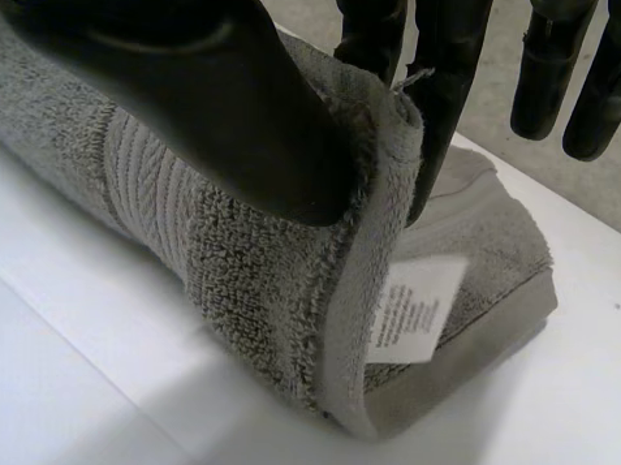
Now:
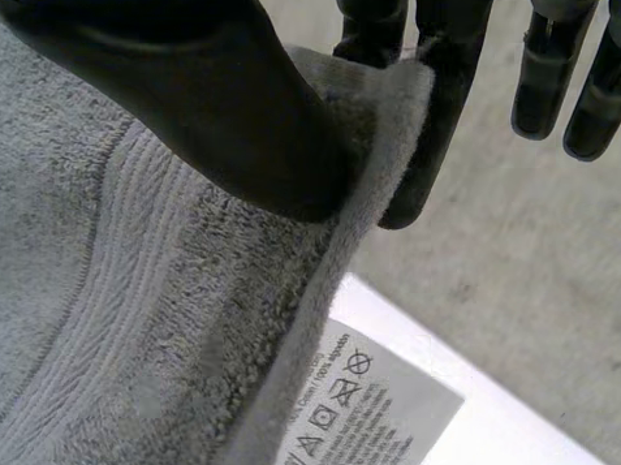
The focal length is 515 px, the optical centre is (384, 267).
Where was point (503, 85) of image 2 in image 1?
out of view
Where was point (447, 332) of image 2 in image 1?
[512, 153]
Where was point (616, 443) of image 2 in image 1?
out of view
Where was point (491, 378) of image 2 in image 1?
[565, 199]
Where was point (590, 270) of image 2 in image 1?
out of view
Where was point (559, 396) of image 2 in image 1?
out of view
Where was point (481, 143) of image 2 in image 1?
out of view
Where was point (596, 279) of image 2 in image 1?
out of view
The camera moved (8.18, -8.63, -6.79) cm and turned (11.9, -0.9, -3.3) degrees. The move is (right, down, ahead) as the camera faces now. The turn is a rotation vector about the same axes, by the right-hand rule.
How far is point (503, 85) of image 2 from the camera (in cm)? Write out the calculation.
Same point in image 1: out of view, so can't triangulate
Depth ≈ 63.3 cm
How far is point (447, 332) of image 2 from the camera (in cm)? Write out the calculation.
Same point in image 1: (512, 153)
Lens distortion: small
With the camera's turn undone = (512, 153) rotated by (-11.9, 0.9, 3.3) degrees = (521, 269)
Shift in x = 521 − 447 = 74 px
Pixels from centre = 521 − 384 = 137 px
Depth = (focal length × move right − pixels from centre × move ahead) ÷ shift = (515 × 8.18 − 137 × (-6.79)) ÷ 74 = (4212.7 − (-930.23)) ÷ 74 = 5142.93 ÷ 74 = 69.5 cm
